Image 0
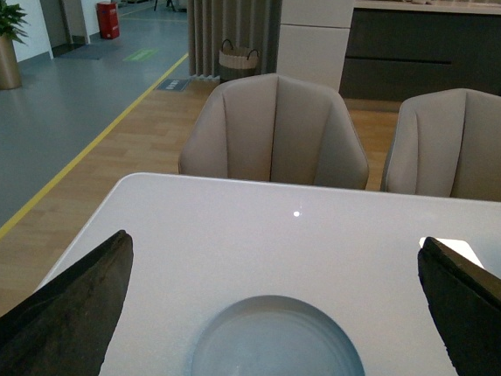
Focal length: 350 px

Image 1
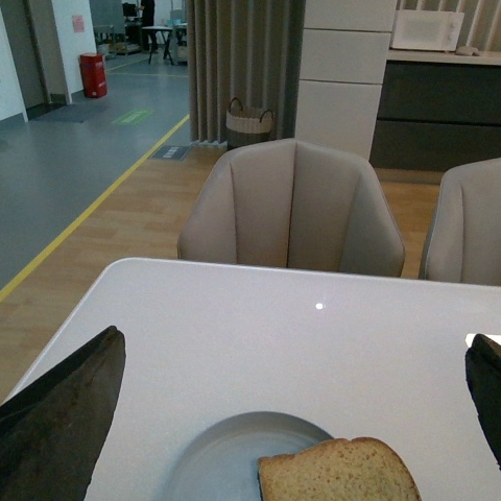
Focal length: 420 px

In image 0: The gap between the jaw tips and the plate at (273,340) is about 15.8 inches.
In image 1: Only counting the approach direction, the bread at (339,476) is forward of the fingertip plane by 6.3 inches.
